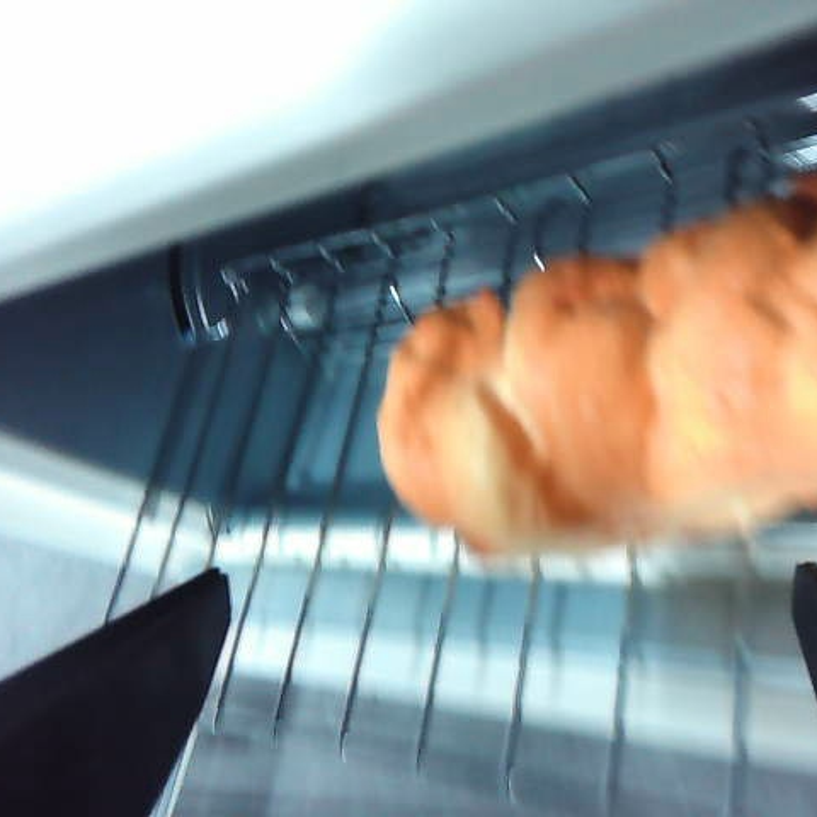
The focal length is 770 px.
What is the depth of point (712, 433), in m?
0.11
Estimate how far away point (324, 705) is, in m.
0.28
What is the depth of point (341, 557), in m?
0.25
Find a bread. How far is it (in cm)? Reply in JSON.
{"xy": [794, 356], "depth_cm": 10.5}
